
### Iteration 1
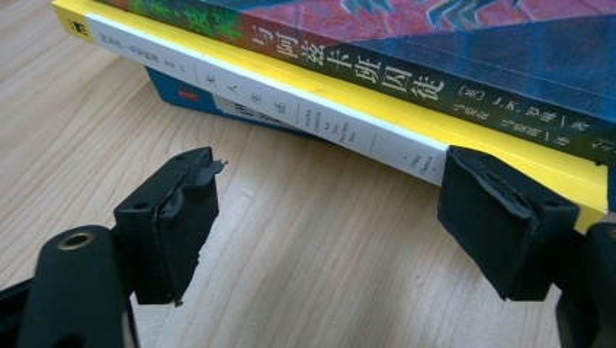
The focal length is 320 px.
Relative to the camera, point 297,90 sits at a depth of 10.9cm.

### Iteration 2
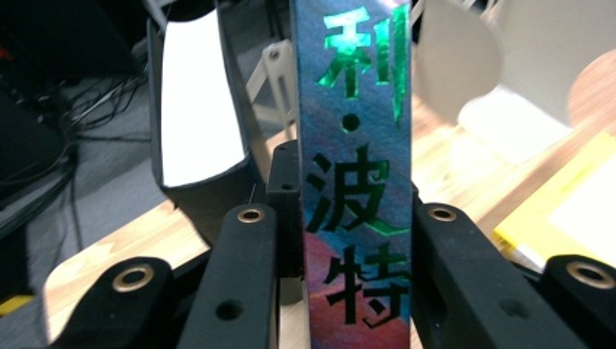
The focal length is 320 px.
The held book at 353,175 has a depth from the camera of 6.4cm.
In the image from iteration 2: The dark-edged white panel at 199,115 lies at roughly 15.4cm from the camera.
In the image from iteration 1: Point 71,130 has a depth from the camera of 16.8cm.
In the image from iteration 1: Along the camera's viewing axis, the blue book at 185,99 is 16.3cm out.
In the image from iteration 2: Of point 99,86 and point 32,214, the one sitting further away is point 99,86.
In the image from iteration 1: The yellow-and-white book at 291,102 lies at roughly 11.1cm from the camera.
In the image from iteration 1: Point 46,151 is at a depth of 16.1cm.
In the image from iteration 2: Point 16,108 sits 111.3cm from the camera.
